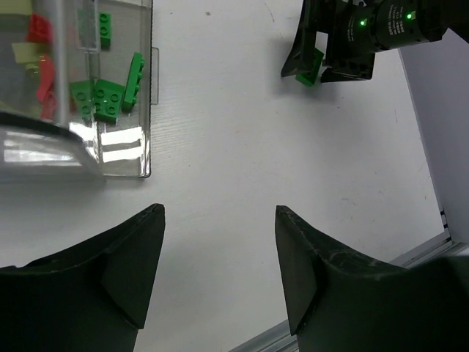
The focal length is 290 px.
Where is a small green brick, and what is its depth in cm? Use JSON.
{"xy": [133, 87], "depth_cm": 34.7}
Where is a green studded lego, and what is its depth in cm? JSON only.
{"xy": [105, 17], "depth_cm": 34.9}
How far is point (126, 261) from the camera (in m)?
0.098
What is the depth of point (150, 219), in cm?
12.6
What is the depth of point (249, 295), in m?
0.422
